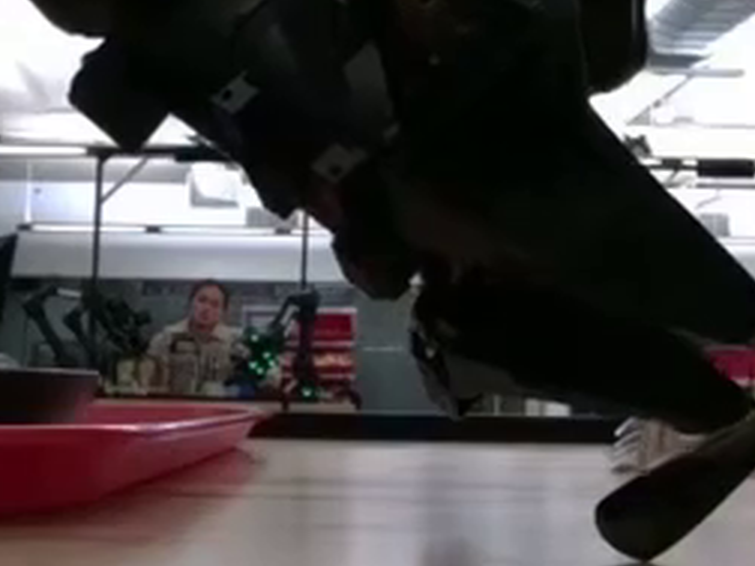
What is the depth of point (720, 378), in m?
0.229
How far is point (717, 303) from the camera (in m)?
0.191
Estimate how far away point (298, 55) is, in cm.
18.3
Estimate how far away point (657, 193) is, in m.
0.200
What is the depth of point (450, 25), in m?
0.208
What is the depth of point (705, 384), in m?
0.230
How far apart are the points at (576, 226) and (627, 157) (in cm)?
1.9
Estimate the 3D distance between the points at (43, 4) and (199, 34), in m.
0.076
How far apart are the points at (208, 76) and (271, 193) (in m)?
0.038
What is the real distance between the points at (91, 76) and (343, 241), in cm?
10.6
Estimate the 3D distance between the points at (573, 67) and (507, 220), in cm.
3.8
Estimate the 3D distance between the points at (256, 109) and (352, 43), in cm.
6.2
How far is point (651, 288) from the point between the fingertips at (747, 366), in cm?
3.4
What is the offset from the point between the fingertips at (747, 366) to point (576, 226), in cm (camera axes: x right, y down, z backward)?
-3.9, -2.9, 0.8
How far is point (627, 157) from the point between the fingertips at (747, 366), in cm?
5.2
